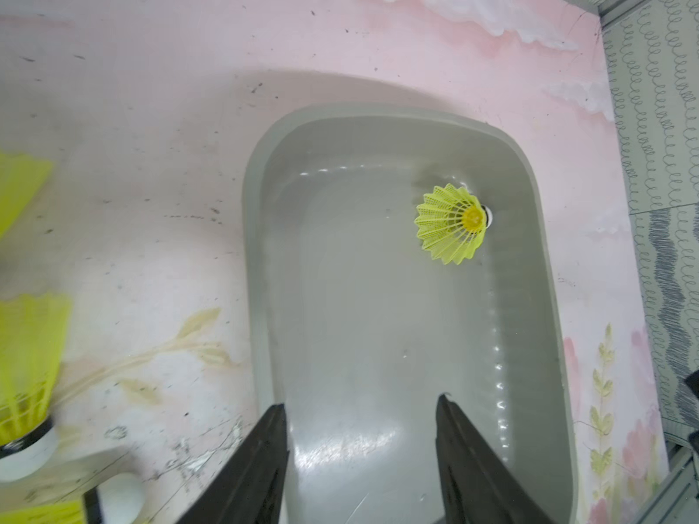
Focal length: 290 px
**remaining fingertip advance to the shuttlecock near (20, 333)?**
4.7 cm

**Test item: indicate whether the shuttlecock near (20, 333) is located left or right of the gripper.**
left

